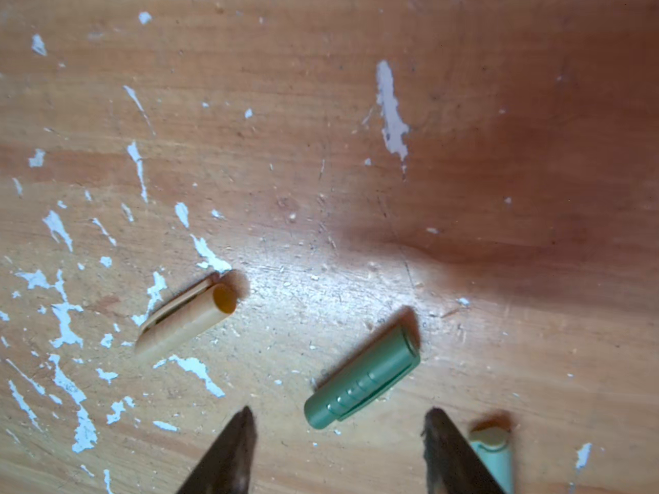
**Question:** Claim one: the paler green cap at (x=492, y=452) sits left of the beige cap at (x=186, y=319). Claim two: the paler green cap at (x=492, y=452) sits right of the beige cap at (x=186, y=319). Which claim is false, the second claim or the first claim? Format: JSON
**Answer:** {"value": "the first claim"}

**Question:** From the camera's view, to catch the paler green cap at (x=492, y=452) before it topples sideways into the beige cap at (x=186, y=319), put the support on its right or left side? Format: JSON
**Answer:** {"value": "left"}

